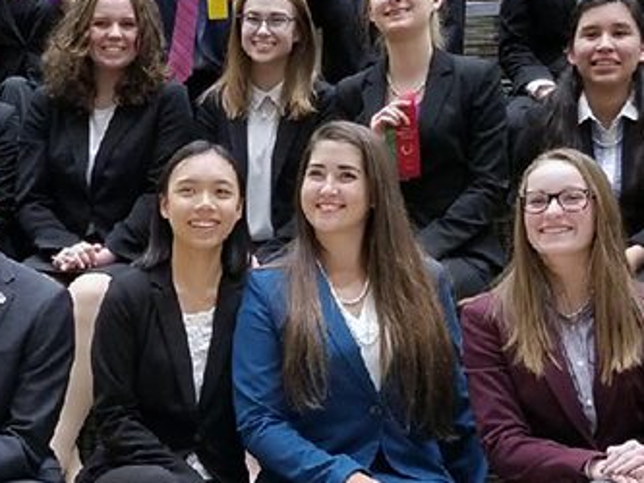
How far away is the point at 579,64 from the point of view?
340 cm

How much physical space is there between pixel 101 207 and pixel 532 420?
1256 millimetres

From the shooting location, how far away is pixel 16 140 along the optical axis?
3712 mm

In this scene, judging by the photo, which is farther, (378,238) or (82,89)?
(82,89)

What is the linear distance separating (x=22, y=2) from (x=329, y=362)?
1821 millimetres

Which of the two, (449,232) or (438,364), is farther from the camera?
(449,232)

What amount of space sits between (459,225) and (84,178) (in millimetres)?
826

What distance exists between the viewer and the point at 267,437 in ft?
8.84

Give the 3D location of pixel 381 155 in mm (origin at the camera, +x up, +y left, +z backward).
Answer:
(144, -99, -2868)

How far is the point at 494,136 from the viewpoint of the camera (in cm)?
349

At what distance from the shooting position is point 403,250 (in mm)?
2837

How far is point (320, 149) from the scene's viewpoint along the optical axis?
9.34ft

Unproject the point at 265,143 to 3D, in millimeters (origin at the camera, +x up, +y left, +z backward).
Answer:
(205, 119, -3567)

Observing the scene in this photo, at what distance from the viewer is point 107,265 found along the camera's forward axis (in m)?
3.43

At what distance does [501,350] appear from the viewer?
2769 millimetres

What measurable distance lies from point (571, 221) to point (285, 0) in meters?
1.04

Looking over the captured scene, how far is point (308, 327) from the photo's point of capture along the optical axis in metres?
2.76

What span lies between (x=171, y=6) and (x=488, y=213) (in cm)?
119

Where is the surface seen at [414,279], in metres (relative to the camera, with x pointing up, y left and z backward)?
(-0.06, -0.15, -2.82)

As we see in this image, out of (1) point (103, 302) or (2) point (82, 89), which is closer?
(1) point (103, 302)

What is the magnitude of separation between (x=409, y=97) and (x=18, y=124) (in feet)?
2.93
